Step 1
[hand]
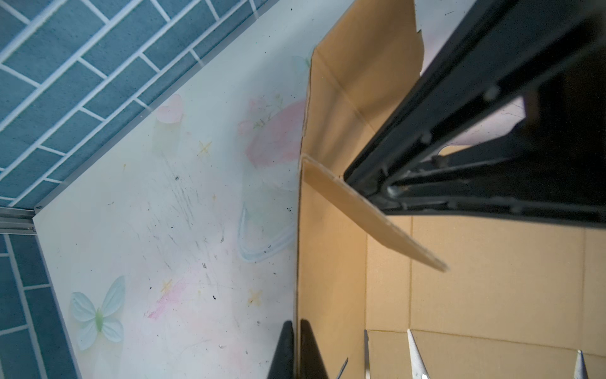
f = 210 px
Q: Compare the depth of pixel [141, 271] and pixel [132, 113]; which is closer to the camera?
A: Pixel [141, 271] is nearer the lens.
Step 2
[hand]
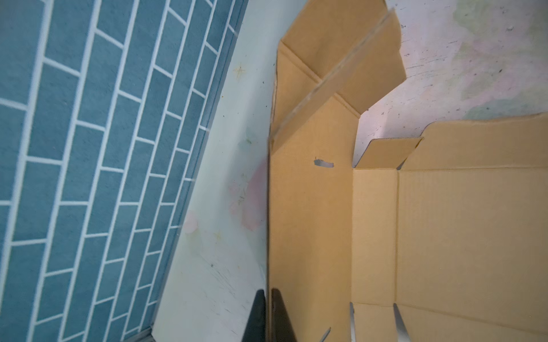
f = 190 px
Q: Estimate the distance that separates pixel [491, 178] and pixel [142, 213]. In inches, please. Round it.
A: I get 21 inches.
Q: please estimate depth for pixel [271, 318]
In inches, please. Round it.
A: The camera is 3 inches from pixel [271, 318].
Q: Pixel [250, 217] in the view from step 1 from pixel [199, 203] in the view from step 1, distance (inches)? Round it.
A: 3 inches
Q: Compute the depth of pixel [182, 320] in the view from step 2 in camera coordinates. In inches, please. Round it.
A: Maybe 18 inches.
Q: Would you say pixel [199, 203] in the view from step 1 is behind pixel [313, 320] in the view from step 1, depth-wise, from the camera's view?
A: Yes
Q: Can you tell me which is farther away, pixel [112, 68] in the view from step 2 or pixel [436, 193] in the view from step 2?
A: Pixel [112, 68] in the view from step 2 sits farther back.
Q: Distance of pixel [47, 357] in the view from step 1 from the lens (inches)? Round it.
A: Depth: 13 inches.
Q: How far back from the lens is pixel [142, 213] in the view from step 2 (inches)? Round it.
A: About 17 inches.
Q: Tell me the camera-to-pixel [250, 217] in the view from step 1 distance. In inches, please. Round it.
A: Roughly 12 inches from the viewpoint.
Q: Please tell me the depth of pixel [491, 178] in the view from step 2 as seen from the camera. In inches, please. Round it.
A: About 7 inches from the camera.
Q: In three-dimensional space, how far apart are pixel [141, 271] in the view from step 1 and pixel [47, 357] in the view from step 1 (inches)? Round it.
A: I get 8 inches.
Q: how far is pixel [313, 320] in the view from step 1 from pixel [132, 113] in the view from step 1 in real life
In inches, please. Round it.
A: It's about 18 inches.
